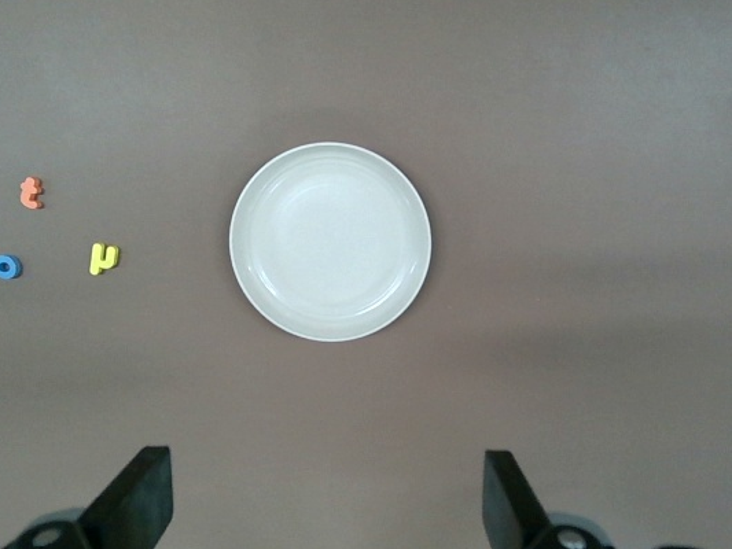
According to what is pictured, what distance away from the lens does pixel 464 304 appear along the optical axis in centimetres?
55.8

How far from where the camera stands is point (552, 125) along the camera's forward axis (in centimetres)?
52.1

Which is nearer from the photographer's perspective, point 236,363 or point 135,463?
point 135,463

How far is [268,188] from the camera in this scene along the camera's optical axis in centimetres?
52.5

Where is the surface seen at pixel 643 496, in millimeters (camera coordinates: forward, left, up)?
(600, -315, -252)

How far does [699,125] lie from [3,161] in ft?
2.289

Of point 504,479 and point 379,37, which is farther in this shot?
point 379,37

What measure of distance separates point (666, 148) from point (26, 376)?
71.5 centimetres

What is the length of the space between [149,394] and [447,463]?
0.338 metres

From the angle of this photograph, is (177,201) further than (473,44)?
Yes

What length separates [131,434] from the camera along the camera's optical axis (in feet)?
1.945

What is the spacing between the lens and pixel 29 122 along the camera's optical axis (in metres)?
0.523

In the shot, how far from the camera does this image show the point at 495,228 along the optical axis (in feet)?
1.777

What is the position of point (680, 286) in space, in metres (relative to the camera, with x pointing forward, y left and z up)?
(0.552, -0.329, -0.012)

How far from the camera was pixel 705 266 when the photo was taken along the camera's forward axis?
1.797ft

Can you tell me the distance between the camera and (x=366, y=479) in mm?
601

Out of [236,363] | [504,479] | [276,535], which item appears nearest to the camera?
[504,479]

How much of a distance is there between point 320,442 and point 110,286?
0.282 metres

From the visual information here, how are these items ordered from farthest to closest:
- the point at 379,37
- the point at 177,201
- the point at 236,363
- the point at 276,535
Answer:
1. the point at 276,535
2. the point at 236,363
3. the point at 177,201
4. the point at 379,37

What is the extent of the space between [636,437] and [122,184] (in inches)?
24.09

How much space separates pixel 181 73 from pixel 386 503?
50.8 centimetres

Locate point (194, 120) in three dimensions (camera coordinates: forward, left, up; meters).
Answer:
(0.521, 0.169, 0.153)

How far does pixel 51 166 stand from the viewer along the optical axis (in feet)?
1.744
